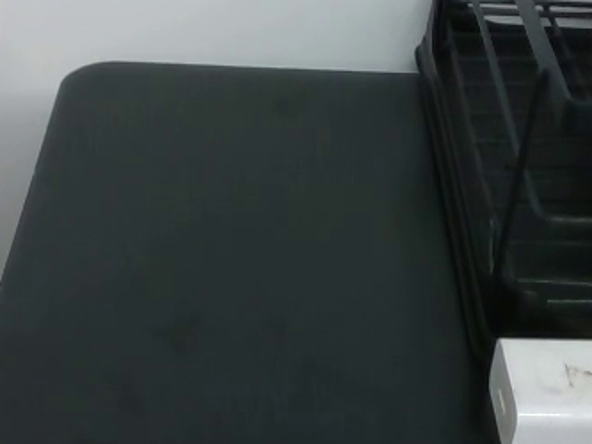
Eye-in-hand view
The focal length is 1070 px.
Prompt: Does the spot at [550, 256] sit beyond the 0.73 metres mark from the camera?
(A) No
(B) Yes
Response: A

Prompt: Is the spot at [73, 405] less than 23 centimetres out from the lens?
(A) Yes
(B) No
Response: B

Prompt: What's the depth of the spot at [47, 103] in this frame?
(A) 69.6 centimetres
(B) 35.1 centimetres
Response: A

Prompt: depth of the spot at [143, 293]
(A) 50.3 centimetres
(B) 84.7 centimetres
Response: A

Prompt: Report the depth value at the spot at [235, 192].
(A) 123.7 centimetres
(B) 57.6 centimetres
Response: B

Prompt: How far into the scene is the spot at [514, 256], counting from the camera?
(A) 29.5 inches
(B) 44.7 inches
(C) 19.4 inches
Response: C

